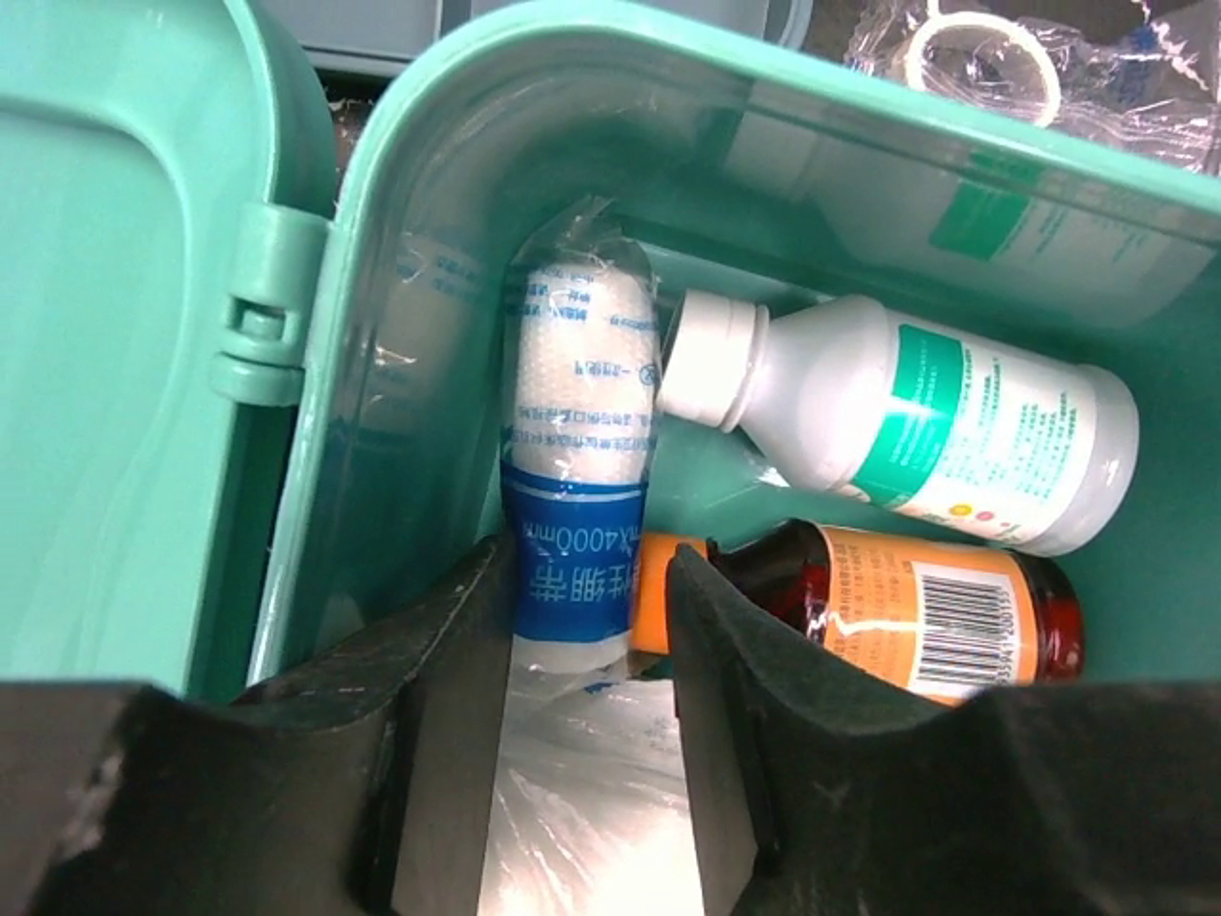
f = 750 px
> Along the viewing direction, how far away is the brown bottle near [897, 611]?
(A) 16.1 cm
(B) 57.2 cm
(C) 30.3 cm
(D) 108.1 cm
A
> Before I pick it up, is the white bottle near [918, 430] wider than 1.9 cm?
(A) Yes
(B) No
A
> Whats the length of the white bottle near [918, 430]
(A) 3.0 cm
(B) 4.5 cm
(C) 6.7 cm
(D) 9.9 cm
D
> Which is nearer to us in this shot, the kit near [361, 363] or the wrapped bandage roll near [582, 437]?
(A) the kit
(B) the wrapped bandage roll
A
